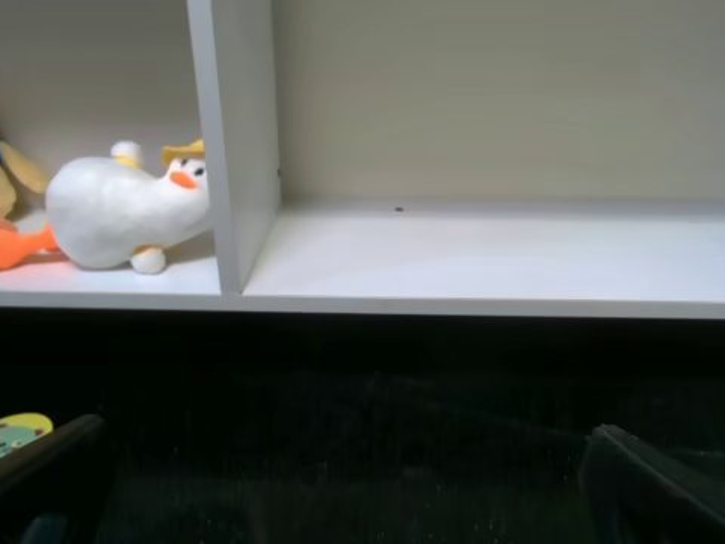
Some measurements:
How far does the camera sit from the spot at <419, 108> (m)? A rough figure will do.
0.44 meters.

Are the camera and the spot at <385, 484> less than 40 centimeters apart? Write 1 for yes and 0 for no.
1

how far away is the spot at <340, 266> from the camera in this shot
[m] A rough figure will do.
0.35 meters.

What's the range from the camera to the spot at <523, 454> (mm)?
316 millimeters.

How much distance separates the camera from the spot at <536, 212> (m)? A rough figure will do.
0.46 meters.

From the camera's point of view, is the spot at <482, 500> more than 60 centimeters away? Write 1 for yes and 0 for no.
0

